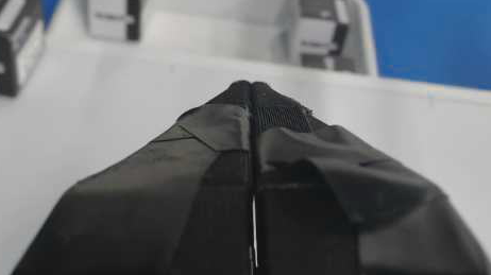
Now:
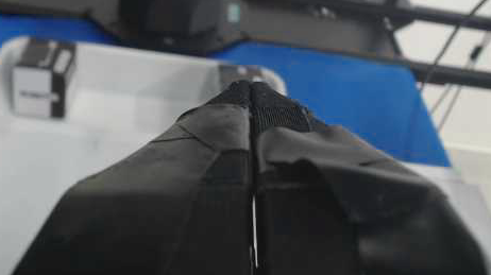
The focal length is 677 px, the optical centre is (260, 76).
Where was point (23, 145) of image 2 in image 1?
[99, 70]
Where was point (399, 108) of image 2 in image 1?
[490, 33]
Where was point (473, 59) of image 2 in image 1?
out of view
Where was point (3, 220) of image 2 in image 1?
[80, 146]
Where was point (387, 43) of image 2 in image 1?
out of view
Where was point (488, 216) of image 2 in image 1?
out of view
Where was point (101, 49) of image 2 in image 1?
out of view
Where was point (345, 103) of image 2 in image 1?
[432, 27]
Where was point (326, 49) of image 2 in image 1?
out of view
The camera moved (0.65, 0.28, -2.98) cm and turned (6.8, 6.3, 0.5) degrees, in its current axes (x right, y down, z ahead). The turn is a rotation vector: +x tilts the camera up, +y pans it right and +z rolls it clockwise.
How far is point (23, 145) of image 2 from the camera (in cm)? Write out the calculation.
Same point in image 1: (99, 70)
Lens distortion: small
With the camera's turn undone = (99, 70) rotated by (-6.8, -6.3, -0.5) degrees = (17, 154)
Shift in y = 154 - 145 = 9 px, too small to triangulate
Depth ≈ 50.1 cm
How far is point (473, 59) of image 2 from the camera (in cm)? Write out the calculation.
Same point in image 1: out of view, so can't triangulate
Depth ≈ 101.5 cm
